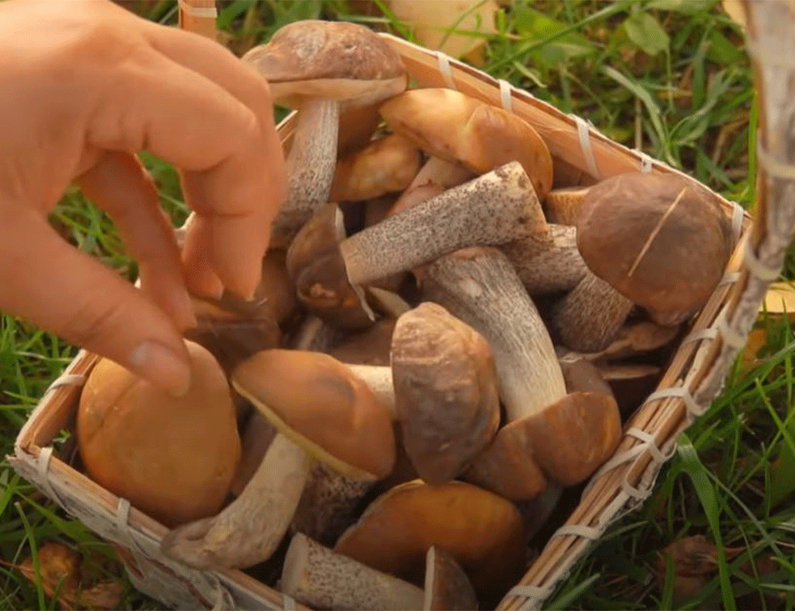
Tell me the distance from the viewpoint to the point at (x=433, y=408).
[A] 1011 mm
[B] 617 mm
[B]
Along the viewing direction, how far away is the point at (x=312, y=386)?
[A] 332 mm
[B] 608 mm
[B]
How far from the camera would you say the mushroom at (x=408, y=241) is?
[A] 83 mm
[B] 693 mm
[C] 168 mm
[D] 341 mm
[B]
Depth check: is the point at (x=378, y=513) in front of the point at (x=90, y=99) from the camera's point of view?
[A] Yes
[B] No
[B]
Along the viewing direction, how far away is the brown mushroom cap at (x=442, y=528)?
[A] 136 mm
[B] 229 mm
[C] 383 mm
[D] 643 mm
[D]
Estimate how far the point at (x=378, y=513) lies from the brown mushroom cap at (x=442, y=528) in the physical scene.
[A] 44 mm
[B] 25 mm
[B]
The mushroom at (x=408, y=241) to the point at (x=433, y=408), how far?
[A] 147 mm
[B] 217 mm
[C] 68 mm
[D] 100 mm
[D]
